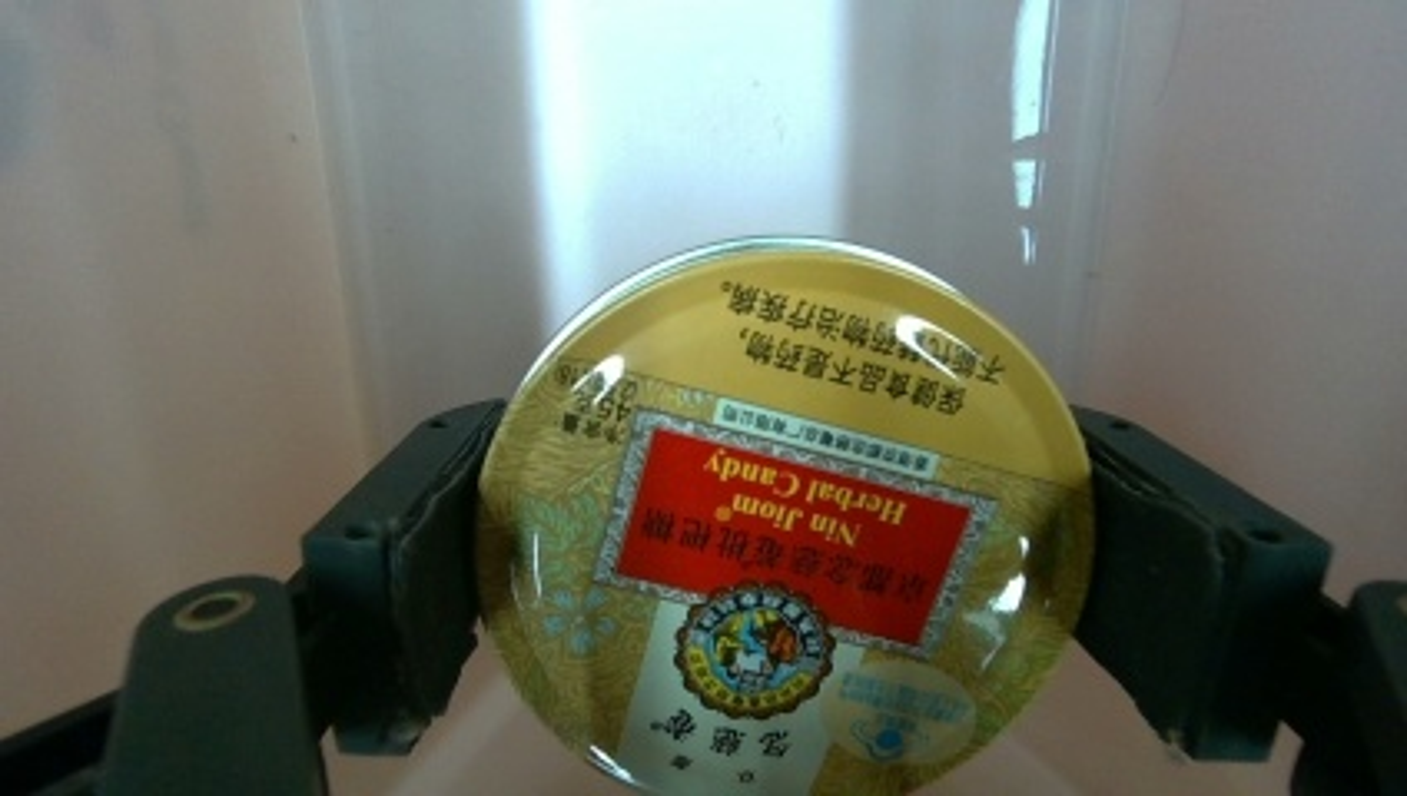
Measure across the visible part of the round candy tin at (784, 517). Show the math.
Actual size ≈ 5.9 cm
Edges: (479, 517), (1090, 517)
Size in the image = 1090 - 479 = 611 px
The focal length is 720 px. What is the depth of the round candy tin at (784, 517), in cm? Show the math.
Distance = focal length * actual size / size in the image = 720 * 5.9 / 611 = 7.0 cm
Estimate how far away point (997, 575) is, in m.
0.070
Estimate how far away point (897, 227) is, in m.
0.135
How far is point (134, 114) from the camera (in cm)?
12.9
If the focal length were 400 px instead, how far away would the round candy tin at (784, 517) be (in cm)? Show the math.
Distance = focal length * actual size / size in the image = 400 * 5.9 / 611 = 3.9 cm
